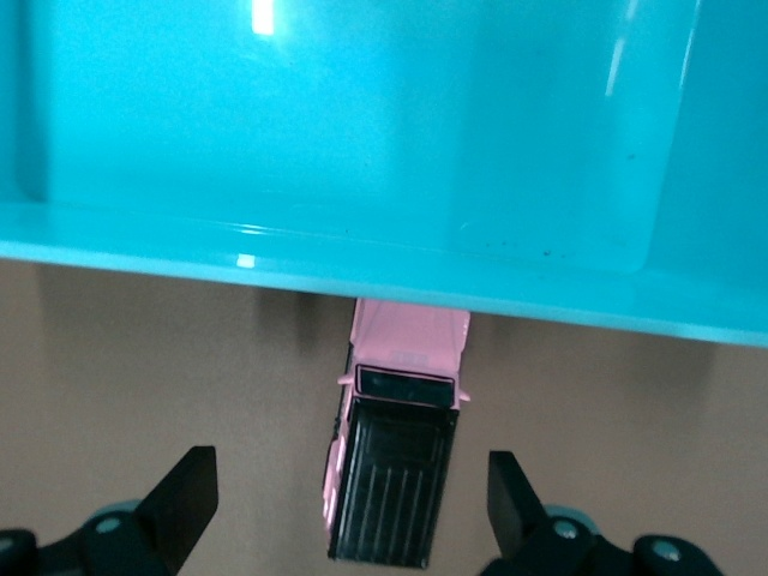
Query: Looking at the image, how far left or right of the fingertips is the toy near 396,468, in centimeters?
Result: 1.5 centimeters to the right or so.
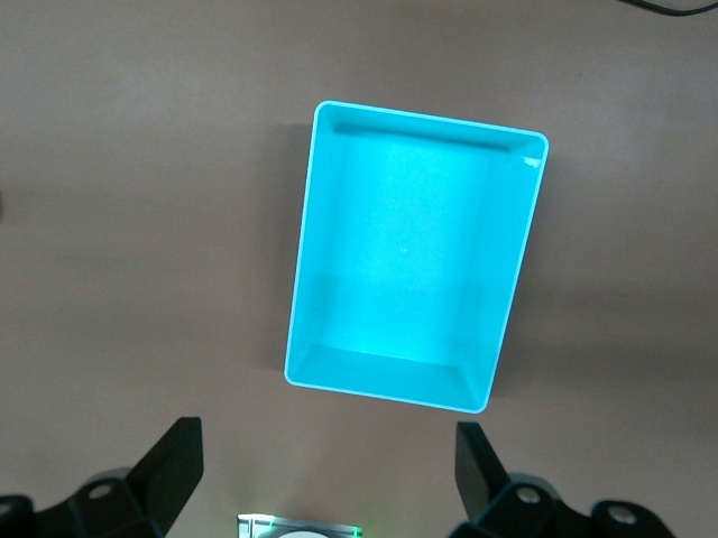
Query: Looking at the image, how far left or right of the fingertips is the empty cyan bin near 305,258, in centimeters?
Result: 5.0 centimeters to the left or so.
